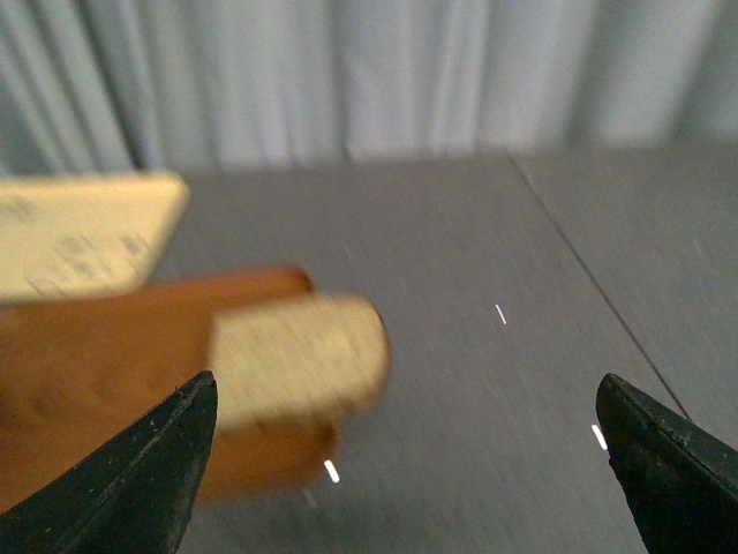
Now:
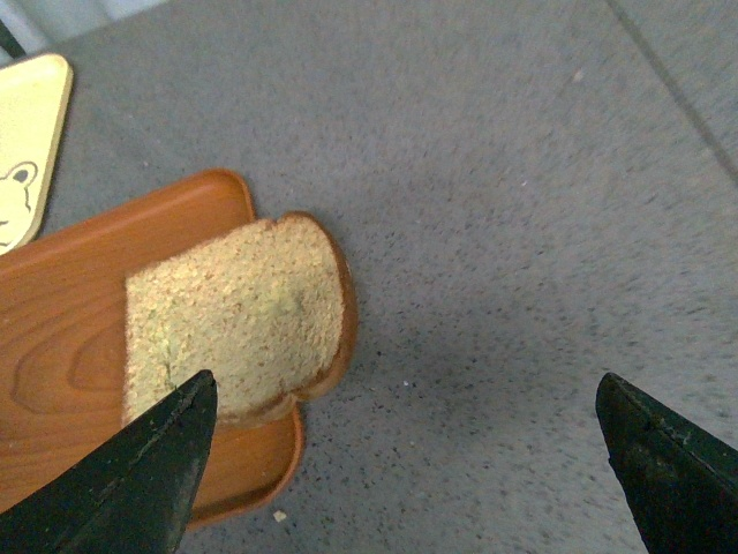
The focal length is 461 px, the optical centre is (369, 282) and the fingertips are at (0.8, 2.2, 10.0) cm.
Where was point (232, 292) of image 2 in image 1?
[304, 336]
